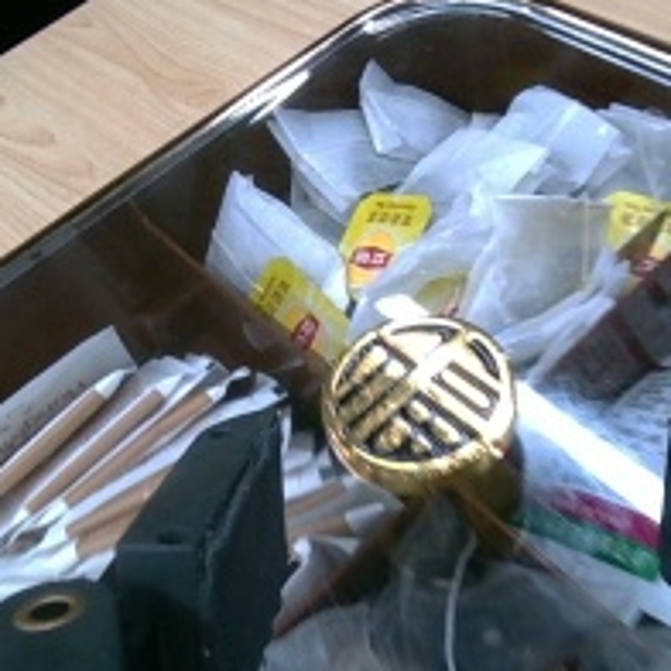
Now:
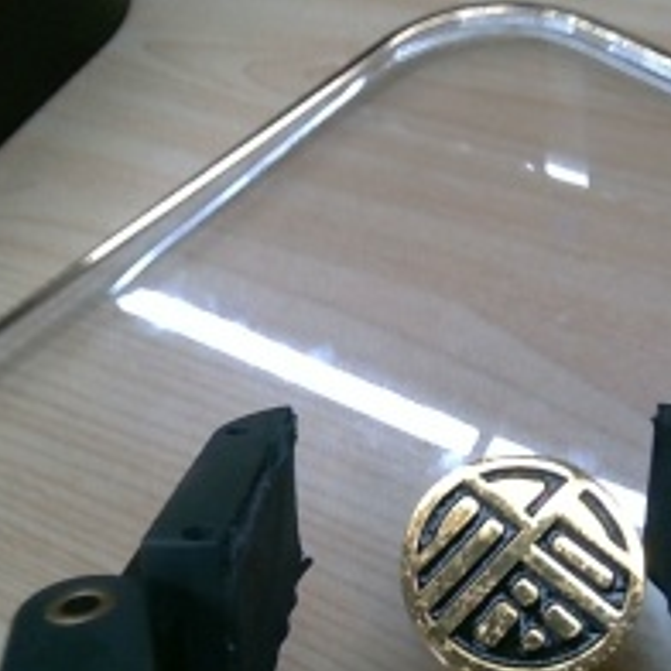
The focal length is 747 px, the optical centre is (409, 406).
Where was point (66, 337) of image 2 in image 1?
out of view
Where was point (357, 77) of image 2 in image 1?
out of view
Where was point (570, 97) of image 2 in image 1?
out of view
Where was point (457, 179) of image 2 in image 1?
out of view
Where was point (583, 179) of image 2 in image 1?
out of view
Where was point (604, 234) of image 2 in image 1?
out of view
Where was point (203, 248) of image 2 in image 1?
out of view
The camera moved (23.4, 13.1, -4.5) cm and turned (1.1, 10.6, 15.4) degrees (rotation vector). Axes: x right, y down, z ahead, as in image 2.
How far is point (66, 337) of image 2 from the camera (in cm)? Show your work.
In image 1: out of view, so can't triangulate
Depth ≈ 17.2 cm
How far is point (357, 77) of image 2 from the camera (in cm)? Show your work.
In image 1: out of view, so can't triangulate
Depth ≈ 20.6 cm
